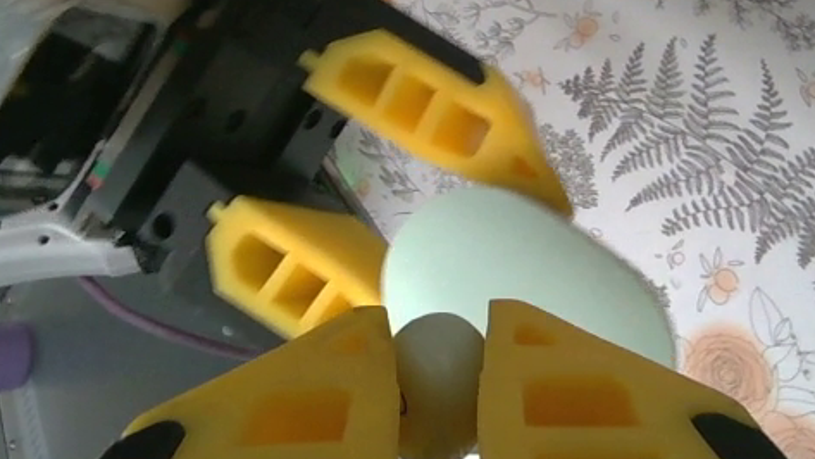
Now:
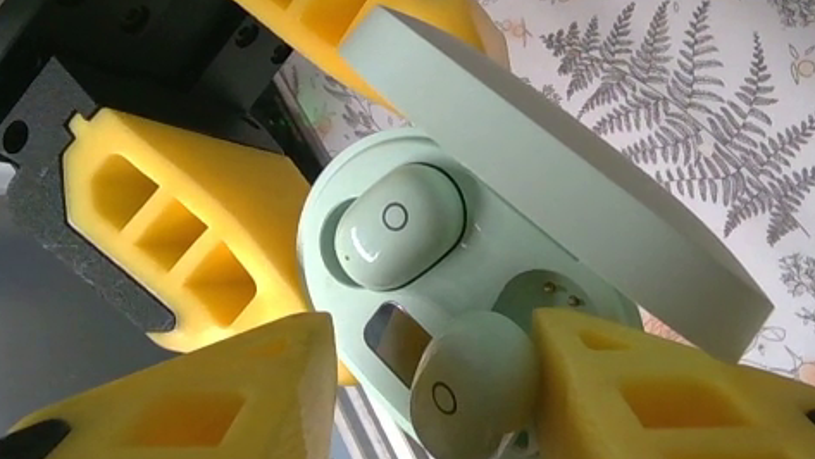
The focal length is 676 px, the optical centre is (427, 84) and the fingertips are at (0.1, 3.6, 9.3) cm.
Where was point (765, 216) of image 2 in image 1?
[794, 239]
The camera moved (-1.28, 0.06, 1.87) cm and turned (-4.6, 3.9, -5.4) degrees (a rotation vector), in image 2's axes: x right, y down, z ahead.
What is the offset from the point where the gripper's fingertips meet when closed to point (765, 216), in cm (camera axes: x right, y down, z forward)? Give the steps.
Same point in image 1: (794, 239)
Lens distortion: small
With the camera's turn undone = (794, 239) rotated by (4.6, -3.9, 5.4) degrees = (718, 209)
Shift in x = 718 - 765 = -47 px
Pixels from centre = 718 - 427 = 291 px
Depth = (focal length * move right - pixels from centre * move ahead) / shift = (676 * (-1.28) - 291 * 1.87) / (-47) = (-865.28 - 544.17) / (-47) = -1409.45 / (-47) = 30.0 cm
Right of the camera ~ 15.2 cm
Down from the camera ~ 5.9 cm
From the fingertips = (right, down, depth) - fingertips = (15.2, 5.9, 30.0) - (0.1, 3.6, 9.3) = (15.1, 2.3, 20.7) cm
Would closing now pinch that exact spot? no
